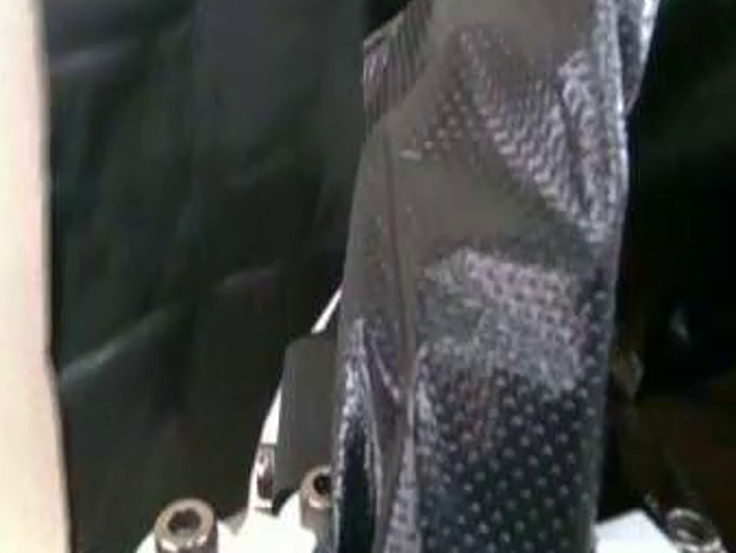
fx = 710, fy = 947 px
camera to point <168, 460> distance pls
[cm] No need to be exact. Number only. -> 36
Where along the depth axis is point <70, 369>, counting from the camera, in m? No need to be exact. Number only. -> 0.30
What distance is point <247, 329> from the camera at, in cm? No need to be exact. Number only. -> 39
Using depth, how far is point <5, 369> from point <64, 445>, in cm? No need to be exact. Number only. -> 6
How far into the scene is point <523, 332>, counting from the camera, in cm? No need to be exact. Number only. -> 8
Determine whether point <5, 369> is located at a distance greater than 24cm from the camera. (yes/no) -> yes
